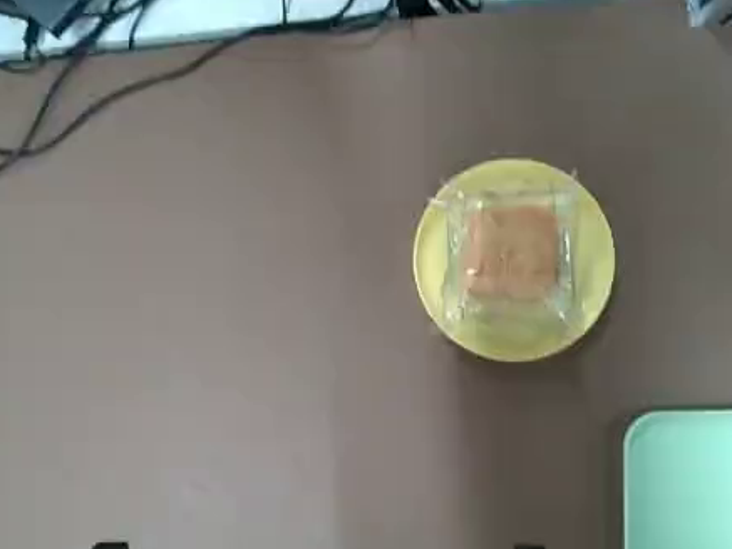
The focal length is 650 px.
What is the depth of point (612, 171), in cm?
61.6
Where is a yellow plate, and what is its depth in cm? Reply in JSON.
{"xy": [593, 255], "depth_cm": 60.5}
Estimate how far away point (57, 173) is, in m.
0.618
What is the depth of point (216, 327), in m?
0.615
